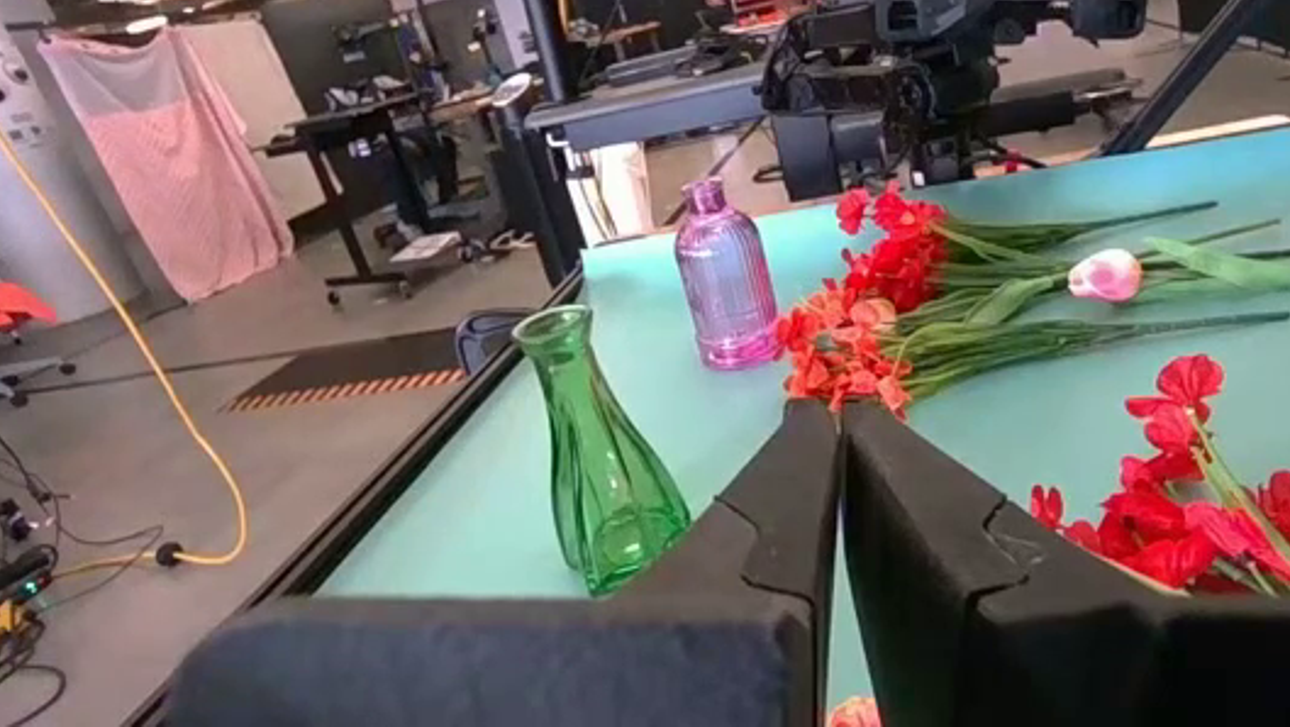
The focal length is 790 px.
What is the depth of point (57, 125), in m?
4.693
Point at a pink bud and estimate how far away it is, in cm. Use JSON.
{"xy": [1108, 274], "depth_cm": 48.7}
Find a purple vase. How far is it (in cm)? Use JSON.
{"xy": [723, 264], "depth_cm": 53.4}
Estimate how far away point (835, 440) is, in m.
0.091
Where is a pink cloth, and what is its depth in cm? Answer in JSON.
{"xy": [149, 101], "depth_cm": 473.6}
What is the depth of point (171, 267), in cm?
484.8
